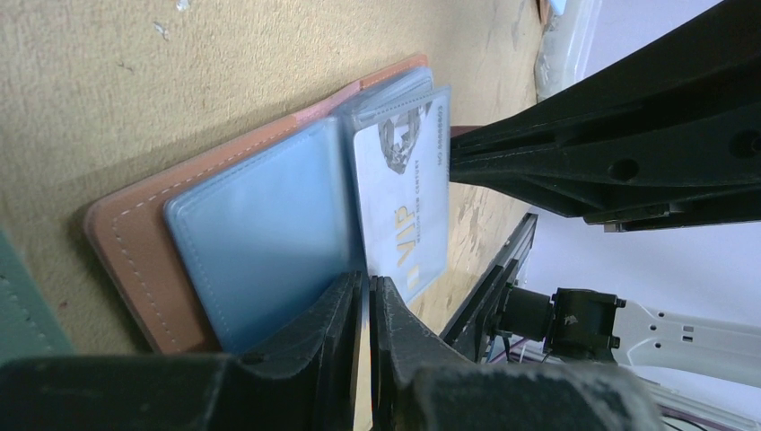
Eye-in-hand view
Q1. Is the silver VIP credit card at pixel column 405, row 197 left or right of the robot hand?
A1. From what I can see, right.

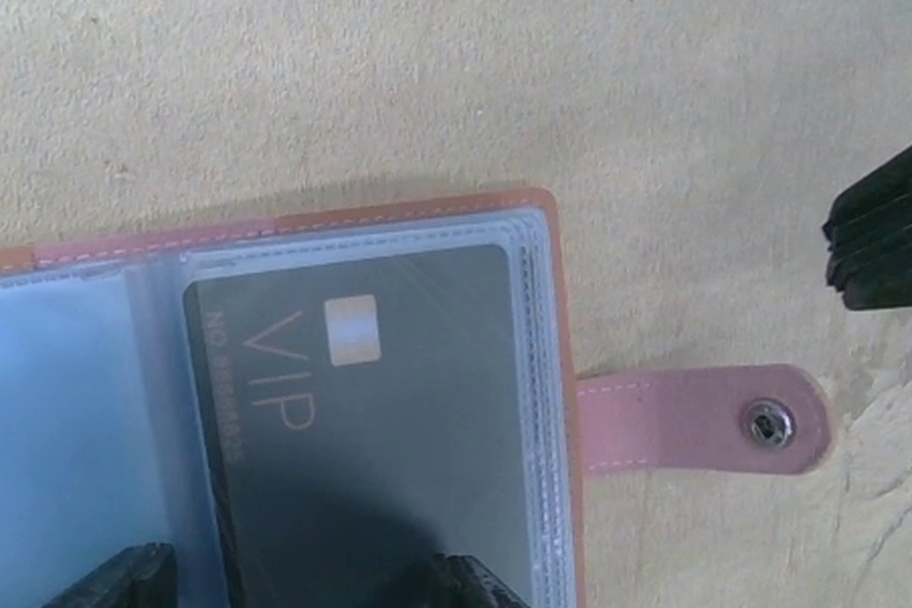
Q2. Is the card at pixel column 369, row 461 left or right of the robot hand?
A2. From what I can see, right.

